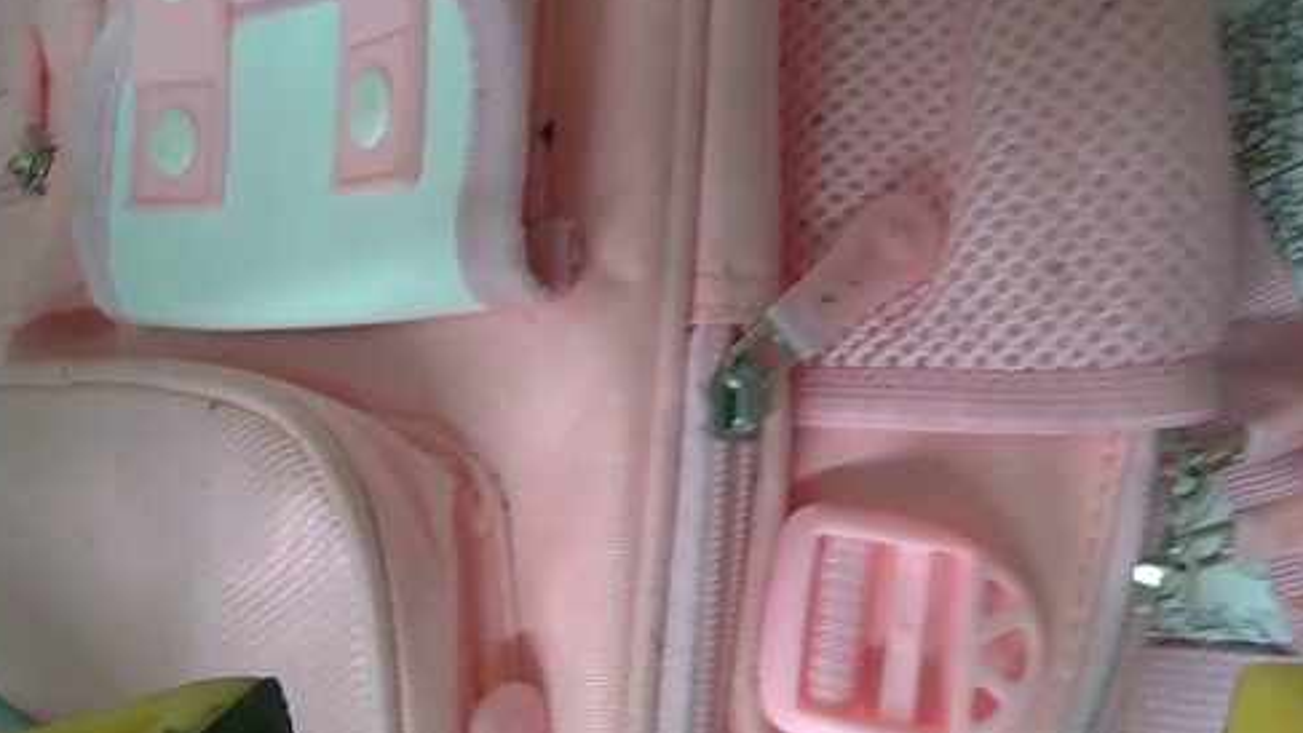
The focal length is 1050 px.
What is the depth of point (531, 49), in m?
0.161
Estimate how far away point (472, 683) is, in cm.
16.4
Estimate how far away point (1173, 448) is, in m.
0.160
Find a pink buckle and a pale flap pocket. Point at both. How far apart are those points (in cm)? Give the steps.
Pink buckle: at (903, 632), depth ≈ 15.2 cm
Pale flap pocket: at (309, 124), depth ≈ 17.9 cm
Offset in the image plane ≈ 12.6 cm
Depth offset = 17.9 - 15.2 = 2.7 cm
Distance = √(offset in the image plane² + depth offset²) = √(12.6² + 2.7²) = 12.9 cm
